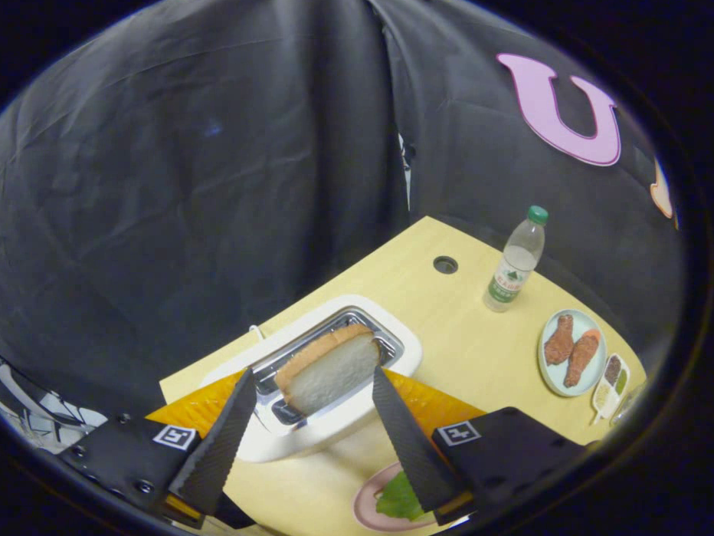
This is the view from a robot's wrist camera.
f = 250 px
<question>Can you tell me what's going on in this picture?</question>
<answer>A two-jawed gripper is held over a table with bread in a white toaster-like appliance, a plastic bottle, and plates of food, with dark curtains behind.</answer>
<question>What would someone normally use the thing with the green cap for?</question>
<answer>It's a bottle, normally used for holding a drink such as water.</answer>
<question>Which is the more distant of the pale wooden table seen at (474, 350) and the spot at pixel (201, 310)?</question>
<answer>the spot at pixel (201, 310)</answer>
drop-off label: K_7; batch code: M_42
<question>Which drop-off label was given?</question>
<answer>The drop-off label given is K_7.</answer>
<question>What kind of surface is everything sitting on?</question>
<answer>Everything is on a pale, light-wood-coloured table.</answer>
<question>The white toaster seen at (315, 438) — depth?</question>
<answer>roughly 5.9 inches</answer>
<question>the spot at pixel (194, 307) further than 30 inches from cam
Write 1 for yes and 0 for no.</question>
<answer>0</answer>
